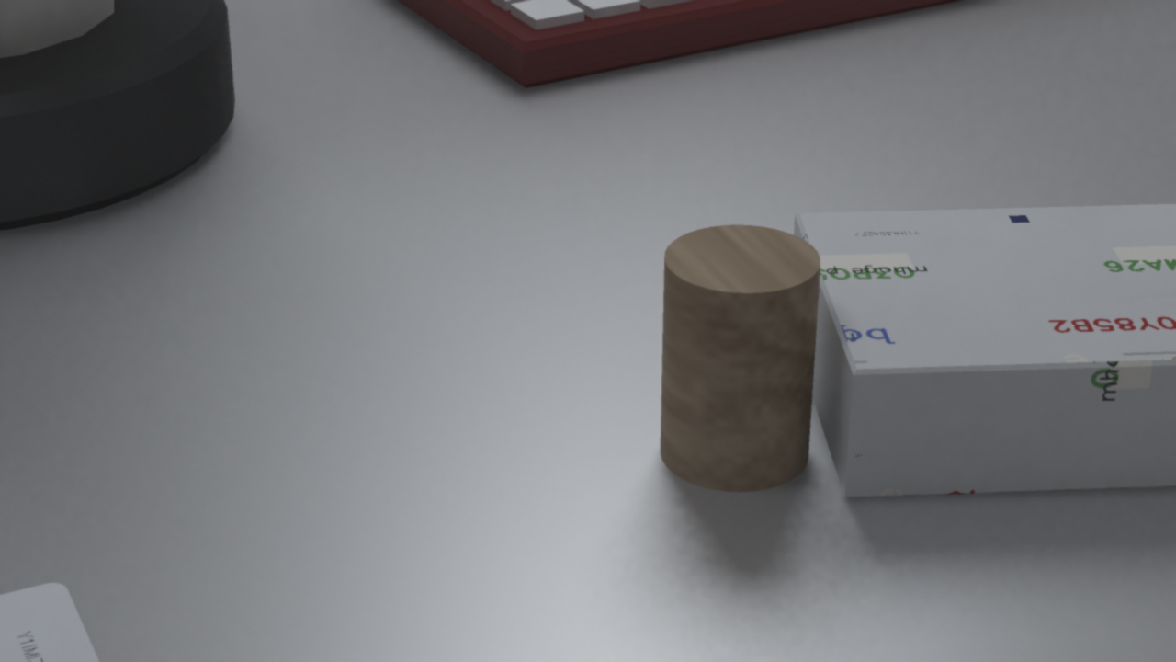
**Is the camera more than 50 cm away from the cylinder seen at [738, 357]?**
No.

**what is distance of the spot at pixel [951, 336] to the camera**
40.4 cm.

**Distance of the spot at pixel [593, 255] from the lens?**
50.2 cm.

**Compare the depth of the spot at pixel [244, 17] and the spot at pixel [1000, 436]. Which is farther?**
The spot at pixel [244, 17].

**Depth-wise, which is further back, the spot at pixel [1012, 400] or the spot at pixel [718, 16]?**
The spot at pixel [718, 16].

**how far between the cylinder seen at [738, 357] and the spot at pixel [244, 17]**
31.0 cm.

